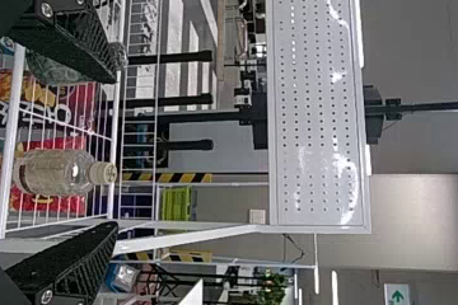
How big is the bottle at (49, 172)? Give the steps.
Actual span ≈ 13.4 cm
Edge pixels: (13, 172), (116, 172)
Span in the image = 116 - 13 = 103 px
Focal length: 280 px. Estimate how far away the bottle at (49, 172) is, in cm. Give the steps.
Distance = focal length × actual span / span in the image = 280 × 13.4 / 103 = 36.4 cm
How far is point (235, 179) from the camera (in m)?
2.244
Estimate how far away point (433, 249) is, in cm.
190.9
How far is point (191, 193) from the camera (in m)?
2.051
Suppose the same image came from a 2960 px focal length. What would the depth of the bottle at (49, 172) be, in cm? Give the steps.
Distance = focal length × actual span / span in the image = 2960 × 13.4 / 103 = 385.1 cm
